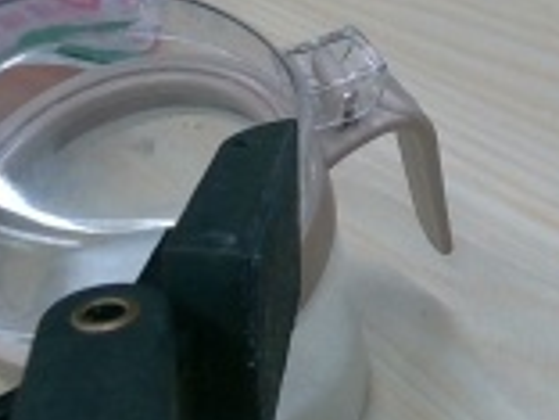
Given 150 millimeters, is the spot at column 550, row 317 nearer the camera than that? No.
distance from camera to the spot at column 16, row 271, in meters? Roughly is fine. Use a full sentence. Relative to the camera, the spot at column 16, row 271 sits at a depth of 0.12 meters.
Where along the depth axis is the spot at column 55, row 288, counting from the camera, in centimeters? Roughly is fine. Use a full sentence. Seen from the camera, the spot at column 55, row 288 lies at a depth of 12 centimeters.
